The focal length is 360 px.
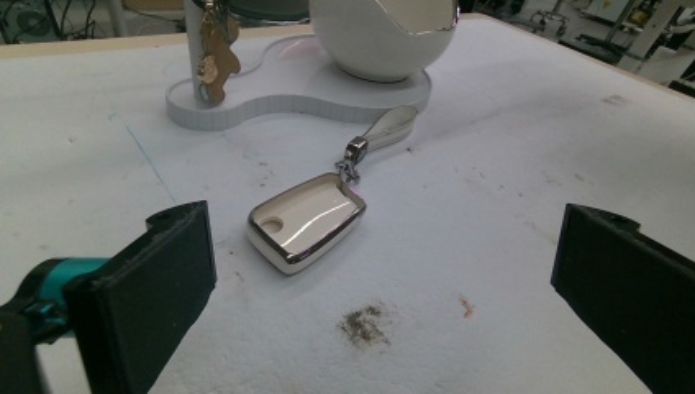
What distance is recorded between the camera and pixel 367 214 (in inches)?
8.76

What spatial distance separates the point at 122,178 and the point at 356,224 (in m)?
0.14

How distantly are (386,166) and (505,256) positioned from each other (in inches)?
4.00

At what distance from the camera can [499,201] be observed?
0.25 meters

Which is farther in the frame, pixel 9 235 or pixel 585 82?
pixel 585 82

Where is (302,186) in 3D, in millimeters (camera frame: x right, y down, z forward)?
(-27, -6, 211)

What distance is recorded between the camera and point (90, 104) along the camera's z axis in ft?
0.86

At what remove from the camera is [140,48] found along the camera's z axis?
342 mm

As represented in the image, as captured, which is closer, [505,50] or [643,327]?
[643,327]

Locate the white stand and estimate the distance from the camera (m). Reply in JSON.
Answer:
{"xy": [271, 94], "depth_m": 0.285}

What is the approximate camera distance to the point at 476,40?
0.56 metres

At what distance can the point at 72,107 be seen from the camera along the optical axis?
0.26 metres

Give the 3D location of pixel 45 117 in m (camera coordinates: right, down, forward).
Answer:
(-0.208, -0.055, 0.242)

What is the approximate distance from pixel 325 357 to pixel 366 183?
12.3cm

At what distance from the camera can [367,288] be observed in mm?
182

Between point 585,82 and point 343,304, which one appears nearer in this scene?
point 343,304

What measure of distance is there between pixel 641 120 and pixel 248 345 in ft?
1.62

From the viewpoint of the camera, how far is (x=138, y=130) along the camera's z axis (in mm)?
247

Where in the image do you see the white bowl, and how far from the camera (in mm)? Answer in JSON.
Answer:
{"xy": [381, 38], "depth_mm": 286}

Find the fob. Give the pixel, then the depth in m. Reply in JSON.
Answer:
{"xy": [305, 220], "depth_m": 0.194}
